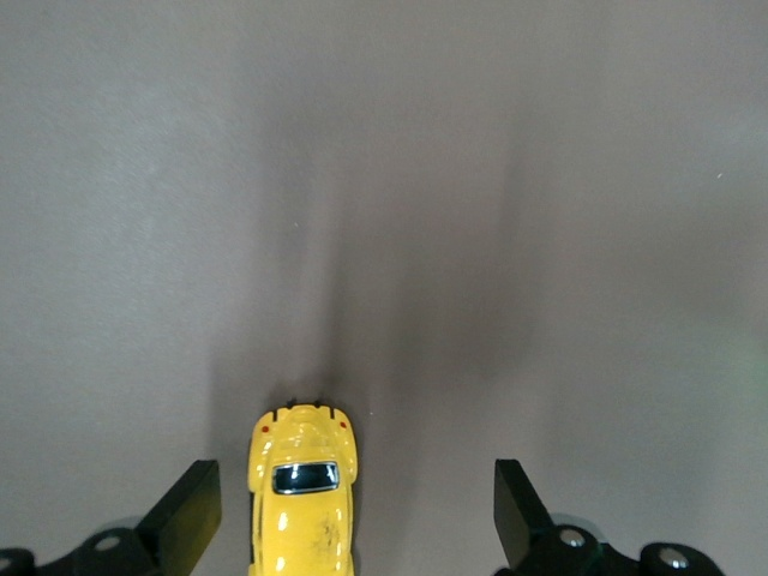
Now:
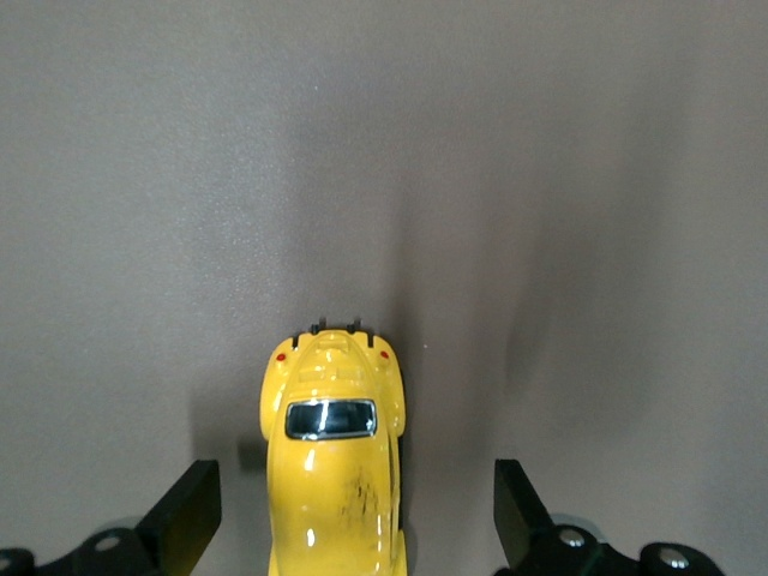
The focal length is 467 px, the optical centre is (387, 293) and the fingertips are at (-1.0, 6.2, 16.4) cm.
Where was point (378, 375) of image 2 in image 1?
[338, 441]
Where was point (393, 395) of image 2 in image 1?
[349, 456]
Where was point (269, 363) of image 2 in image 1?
[255, 433]
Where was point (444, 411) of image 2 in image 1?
[385, 463]
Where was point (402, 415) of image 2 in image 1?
[355, 471]
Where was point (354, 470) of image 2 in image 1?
[323, 515]
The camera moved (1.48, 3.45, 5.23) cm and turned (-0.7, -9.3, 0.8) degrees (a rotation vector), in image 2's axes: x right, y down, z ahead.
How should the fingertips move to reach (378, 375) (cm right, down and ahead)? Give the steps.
Same point in image 1: (338, 441)
Lens distortion: small
With the camera's turn undone = (338, 441) rotated by (0.7, 9.3, -0.8) degrees = (416, 434)
Parallax in y = 434 - 375 = 59 px
Pixels from centre = 434 - 293 = 141 px
Depth = (focal length × move down - pixels from centre × move ahead) / parallax = (467 × 3.45 - 141 × 5.23) / 59 = (1611.15 - 737.43) / 59 = 873.72 / 59 = 14.8 cm
Right of the camera = (x - centre x) × depth / focal length = (378 - 387) × 14.8 / 467 = -0.3 cm
Down from the camera = (y - centre y) × depth / focal length = (375 - 293) × 14.8 / 467 = 2.6 cm
Offset = (right, down, depth) - fingertips = (-0.3, 2.6, 14.8) - (-1.0, 6.2, 16.4) = (0.7, -3.6, -1.6) cm
Would closing now pinch that exact spot? no
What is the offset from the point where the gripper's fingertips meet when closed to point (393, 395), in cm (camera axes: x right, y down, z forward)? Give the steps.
Same point in image 1: (349, 456)
Lens distortion: small
With the camera's turn undone = (349, 456) rotated by (0.7, 9.3, -0.8) degrees = (427, 450)
Parallax in y = 450 - 395 = 55 px
Pixels from centre = 450 - 293 = 157 px
Depth = (focal length × move down - pixels from centre × move ahead) / parallax = (467 × 3.45 - 157 × 5.23) / 55 = (1611.15 - 821.11) / 55 = 790.04 / 55 = 14.4 cm
Right of the camera = (x - centre x) × depth / focal length = (393 - 387) × 14.4 / 467 = 0.2 cm
Down from the camera = (y - centre y) × depth / focal length = (395 - 293) × 14.4 / 467 = 3.1 cm
Offset = (right, down, depth) - fingertips = (0.2, 3.1, 14.4) - (-1.0, 6.2, 16.4) = (1.2, -3.1, -2.0) cm
Would closing now pinch that exact spot? no
